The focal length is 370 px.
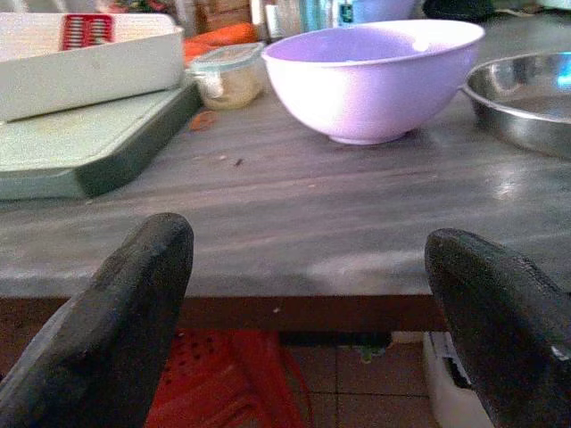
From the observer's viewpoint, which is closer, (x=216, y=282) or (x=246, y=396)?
(x=216, y=282)

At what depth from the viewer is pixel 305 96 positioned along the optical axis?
22.5cm

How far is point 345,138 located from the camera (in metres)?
0.25

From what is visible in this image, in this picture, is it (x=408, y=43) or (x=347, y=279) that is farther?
(x=408, y=43)

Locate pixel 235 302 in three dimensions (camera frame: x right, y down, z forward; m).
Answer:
(-0.024, 0.040, 0.165)

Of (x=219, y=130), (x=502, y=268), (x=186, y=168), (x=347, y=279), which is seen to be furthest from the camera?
(x=219, y=130)

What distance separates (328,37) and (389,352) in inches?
33.00

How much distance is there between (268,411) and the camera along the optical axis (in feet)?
1.72

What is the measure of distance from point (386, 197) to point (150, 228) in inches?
5.48

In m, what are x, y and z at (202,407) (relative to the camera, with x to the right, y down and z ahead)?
(-0.104, 0.238, 0.440)

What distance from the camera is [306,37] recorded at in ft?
0.94

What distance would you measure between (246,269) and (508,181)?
5.78 inches

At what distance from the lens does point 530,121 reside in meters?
0.20

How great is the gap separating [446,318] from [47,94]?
387mm

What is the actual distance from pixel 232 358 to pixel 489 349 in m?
0.43

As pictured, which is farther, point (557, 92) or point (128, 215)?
point (557, 92)

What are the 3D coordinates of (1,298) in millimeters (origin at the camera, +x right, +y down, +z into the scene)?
(-145, 43, 182)

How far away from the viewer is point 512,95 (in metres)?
0.26

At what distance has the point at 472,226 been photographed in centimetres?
16.6

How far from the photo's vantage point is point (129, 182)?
0.25m

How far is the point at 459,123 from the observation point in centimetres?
25.5

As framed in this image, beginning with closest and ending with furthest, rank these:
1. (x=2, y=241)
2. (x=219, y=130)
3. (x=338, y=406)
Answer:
(x=2, y=241) < (x=219, y=130) < (x=338, y=406)

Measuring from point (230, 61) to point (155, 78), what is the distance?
0.269ft
